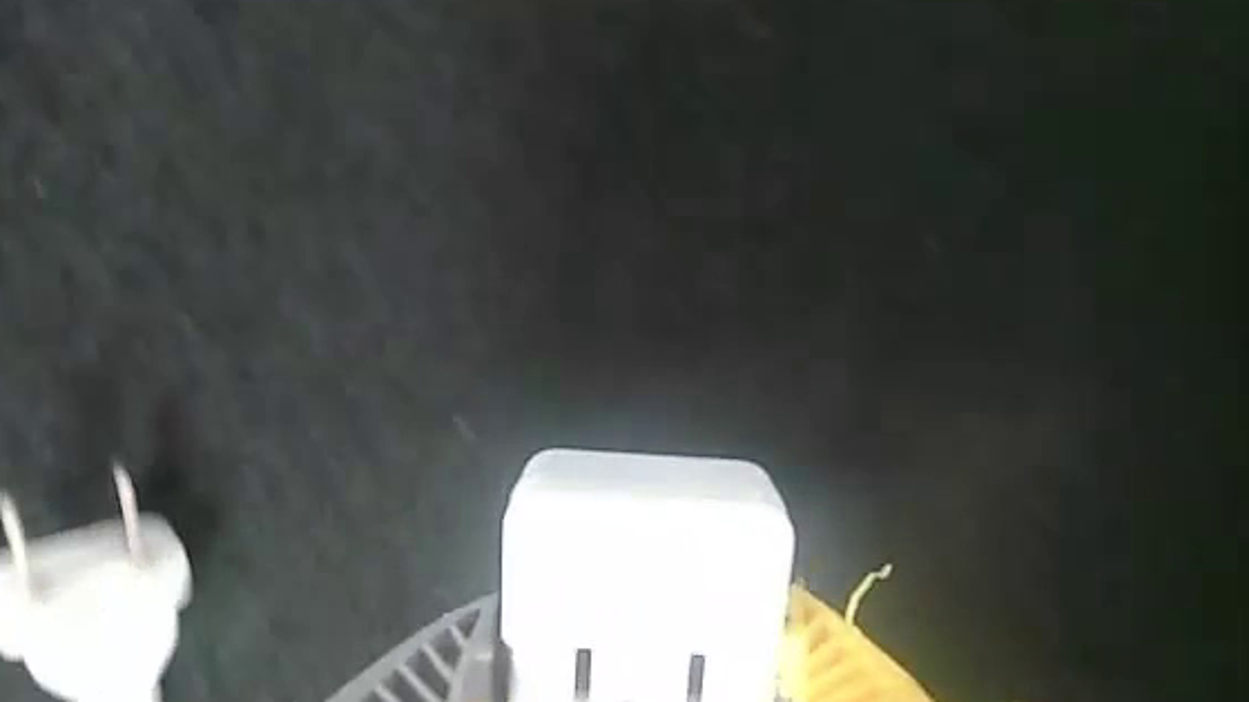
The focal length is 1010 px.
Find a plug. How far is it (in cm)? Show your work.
Position in the image: (85, 602)
Edge pixels: (27, 668), (181, 546)
Apparent size = √((181 − 27)² + (668 − 546)²) = 196 px
Actual size ≈ 2.6 cm
Depth = focal length × actual size ÷ apparent size = 1010 × 2.6 ÷ 196 = 13.4 cm
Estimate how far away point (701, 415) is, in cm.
13.8
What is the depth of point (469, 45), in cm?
12.1
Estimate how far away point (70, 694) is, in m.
0.15
